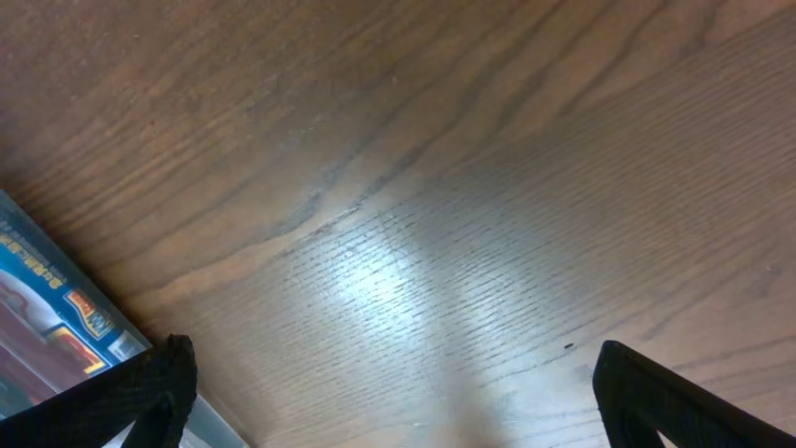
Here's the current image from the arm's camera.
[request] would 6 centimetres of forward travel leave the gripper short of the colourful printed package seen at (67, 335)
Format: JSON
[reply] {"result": true}
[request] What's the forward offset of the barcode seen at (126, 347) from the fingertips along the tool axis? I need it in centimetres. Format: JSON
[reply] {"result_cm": 12.9}
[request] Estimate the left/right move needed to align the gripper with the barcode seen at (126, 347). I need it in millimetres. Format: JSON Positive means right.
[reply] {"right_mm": -174}
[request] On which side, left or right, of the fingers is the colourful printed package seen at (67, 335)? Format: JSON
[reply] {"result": "left"}
